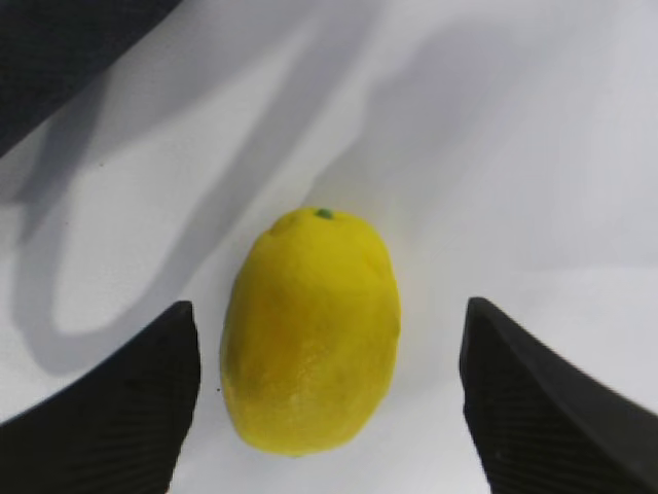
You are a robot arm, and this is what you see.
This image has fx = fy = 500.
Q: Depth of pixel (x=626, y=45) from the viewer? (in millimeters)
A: The depth is 147 mm.
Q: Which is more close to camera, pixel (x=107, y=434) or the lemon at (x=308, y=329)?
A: That's pixel (x=107, y=434).
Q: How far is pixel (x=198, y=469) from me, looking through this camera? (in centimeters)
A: The camera is 19.2 cm from pixel (x=198, y=469).
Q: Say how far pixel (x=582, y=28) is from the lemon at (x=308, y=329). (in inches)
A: Around 4.6 in.
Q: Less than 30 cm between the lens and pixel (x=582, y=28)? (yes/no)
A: yes
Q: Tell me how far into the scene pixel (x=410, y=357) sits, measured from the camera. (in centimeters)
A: The depth is 17.3 cm.
